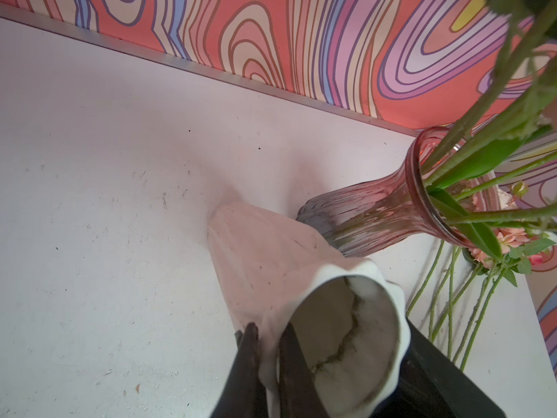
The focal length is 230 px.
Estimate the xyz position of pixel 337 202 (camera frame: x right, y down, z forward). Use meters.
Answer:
(0.071, -0.007, 0.289)

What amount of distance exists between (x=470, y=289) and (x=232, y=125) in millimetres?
555

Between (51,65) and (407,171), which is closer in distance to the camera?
(407,171)

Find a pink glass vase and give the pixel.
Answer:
(375, 213)

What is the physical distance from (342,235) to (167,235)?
221 mm

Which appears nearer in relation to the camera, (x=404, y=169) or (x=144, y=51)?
(x=404, y=169)

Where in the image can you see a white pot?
(274,260)

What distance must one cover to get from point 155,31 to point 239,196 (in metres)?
0.272

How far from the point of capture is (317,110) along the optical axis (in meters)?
0.459

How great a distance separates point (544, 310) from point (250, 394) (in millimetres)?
856

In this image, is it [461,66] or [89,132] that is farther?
[461,66]

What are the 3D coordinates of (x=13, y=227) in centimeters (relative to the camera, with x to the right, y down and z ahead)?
(-28.7, 1.9, 23.7)

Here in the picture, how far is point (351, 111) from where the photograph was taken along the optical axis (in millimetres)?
514

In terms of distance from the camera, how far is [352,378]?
0.369 ft

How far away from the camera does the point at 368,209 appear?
25.2cm

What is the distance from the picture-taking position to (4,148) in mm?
250

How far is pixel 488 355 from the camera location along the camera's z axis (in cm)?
46.9

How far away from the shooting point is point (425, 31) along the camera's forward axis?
377 mm

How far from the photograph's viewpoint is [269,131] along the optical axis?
40.1 cm
